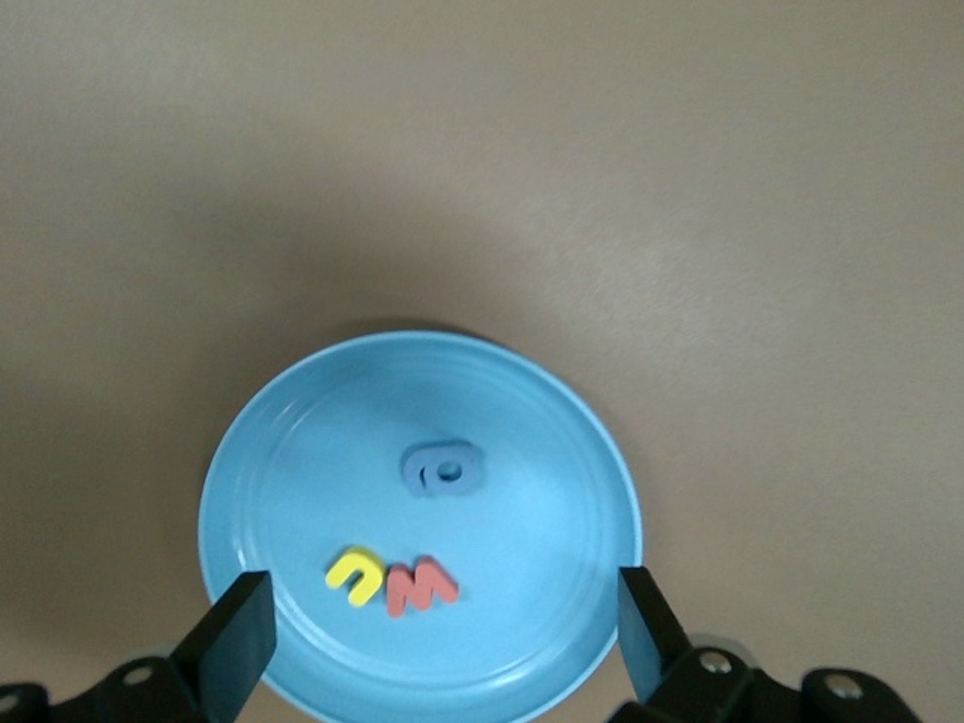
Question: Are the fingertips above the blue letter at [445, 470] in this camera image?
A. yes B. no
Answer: B

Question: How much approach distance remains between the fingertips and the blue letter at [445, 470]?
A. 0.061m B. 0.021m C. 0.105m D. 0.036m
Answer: C

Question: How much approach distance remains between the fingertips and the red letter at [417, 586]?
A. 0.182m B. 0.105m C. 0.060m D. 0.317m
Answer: B

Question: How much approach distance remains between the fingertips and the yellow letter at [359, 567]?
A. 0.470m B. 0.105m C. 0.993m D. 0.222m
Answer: B

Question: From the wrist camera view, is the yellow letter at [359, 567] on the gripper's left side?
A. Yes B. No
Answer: A

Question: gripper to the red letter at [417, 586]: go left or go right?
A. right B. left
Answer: B

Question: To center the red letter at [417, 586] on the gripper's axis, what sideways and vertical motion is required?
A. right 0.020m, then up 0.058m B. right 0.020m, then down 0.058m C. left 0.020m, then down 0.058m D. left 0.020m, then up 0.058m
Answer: C

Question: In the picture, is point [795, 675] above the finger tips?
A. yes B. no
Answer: B

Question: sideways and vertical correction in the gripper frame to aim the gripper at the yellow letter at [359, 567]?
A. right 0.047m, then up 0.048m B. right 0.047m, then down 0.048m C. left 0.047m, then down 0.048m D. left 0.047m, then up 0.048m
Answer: C

